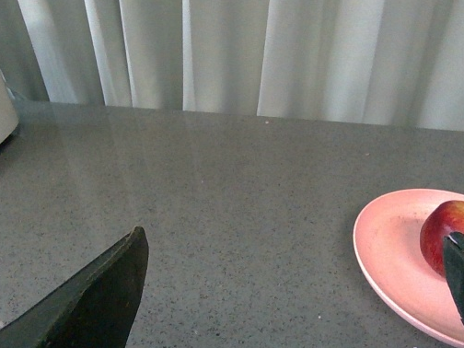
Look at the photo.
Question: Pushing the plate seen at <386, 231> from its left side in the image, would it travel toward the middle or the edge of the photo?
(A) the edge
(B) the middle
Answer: A

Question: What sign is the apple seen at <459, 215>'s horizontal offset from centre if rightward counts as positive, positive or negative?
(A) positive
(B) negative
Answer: A

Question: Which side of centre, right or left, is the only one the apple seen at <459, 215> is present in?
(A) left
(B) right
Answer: B

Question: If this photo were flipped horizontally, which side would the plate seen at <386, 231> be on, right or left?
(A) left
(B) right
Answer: A

